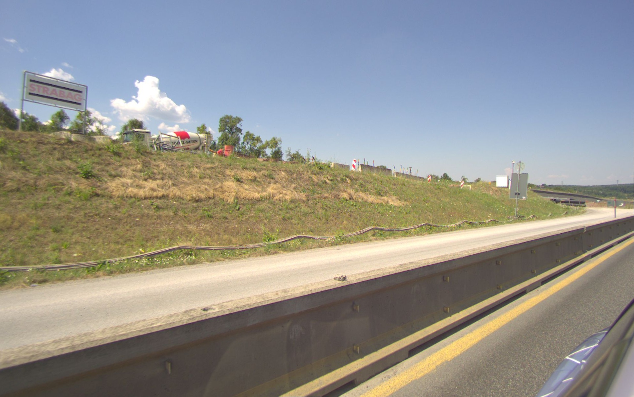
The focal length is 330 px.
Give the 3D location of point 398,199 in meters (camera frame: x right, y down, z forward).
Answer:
(5.86, 0.35, 22.49)

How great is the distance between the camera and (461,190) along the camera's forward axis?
106 ft

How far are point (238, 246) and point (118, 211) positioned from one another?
4.79 metres

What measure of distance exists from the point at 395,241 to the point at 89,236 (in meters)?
9.26

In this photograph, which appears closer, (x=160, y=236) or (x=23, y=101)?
(x=160, y=236)

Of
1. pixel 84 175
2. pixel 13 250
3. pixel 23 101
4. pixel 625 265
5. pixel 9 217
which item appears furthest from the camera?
pixel 23 101

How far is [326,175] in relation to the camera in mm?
20884

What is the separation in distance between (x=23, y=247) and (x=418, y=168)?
30152 mm

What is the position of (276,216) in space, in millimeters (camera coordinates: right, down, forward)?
(-1567, 921, 14155)

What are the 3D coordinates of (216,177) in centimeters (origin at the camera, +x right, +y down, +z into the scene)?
(-459, -78, 1567)

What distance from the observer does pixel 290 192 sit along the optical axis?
1695 cm

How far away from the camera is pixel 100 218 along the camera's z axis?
10233mm

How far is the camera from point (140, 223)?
10.7 metres

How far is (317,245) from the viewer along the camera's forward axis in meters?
10.4

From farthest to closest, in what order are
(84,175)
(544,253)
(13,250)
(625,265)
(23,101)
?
1. (23,101)
2. (84,175)
3. (13,250)
4. (625,265)
5. (544,253)

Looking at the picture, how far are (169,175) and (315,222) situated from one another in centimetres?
668

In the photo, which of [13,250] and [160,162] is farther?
[160,162]

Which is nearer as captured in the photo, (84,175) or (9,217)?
(9,217)

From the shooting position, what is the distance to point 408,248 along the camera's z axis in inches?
373

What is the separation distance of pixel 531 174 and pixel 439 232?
16.1 meters

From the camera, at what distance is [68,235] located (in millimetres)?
9033

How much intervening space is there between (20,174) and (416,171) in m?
27.7

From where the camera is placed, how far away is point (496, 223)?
18924mm
